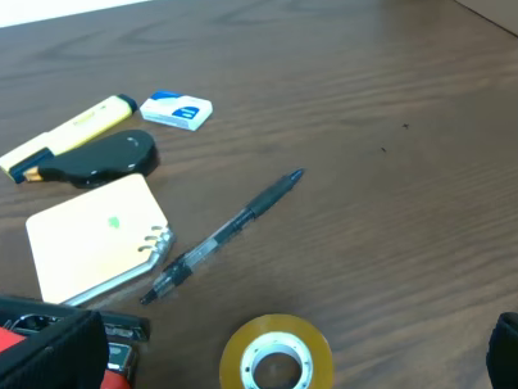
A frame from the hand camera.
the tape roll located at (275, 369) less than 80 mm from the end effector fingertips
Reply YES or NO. NO.
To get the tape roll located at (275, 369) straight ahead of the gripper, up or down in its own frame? Down.
